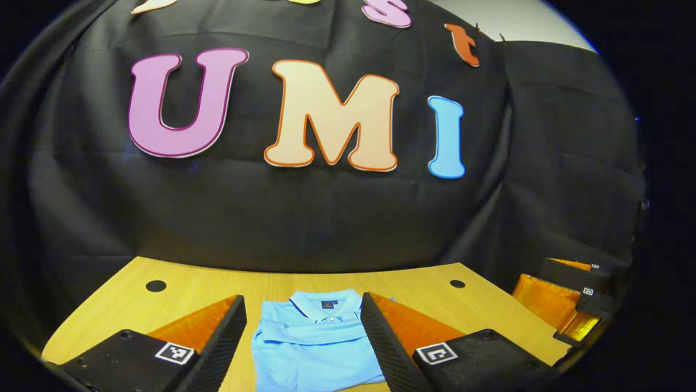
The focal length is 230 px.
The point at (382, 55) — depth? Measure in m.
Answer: About 0.552 meters from the camera.
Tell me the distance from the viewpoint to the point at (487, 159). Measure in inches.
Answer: Roughly 28.3 inches.
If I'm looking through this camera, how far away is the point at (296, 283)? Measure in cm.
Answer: It's roughly 51.3 centimeters from the lens.
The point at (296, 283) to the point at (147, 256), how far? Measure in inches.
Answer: 16.7 inches
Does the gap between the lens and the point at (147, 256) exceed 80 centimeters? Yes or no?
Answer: No.
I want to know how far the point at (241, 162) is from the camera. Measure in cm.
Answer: About 46.4 centimeters.
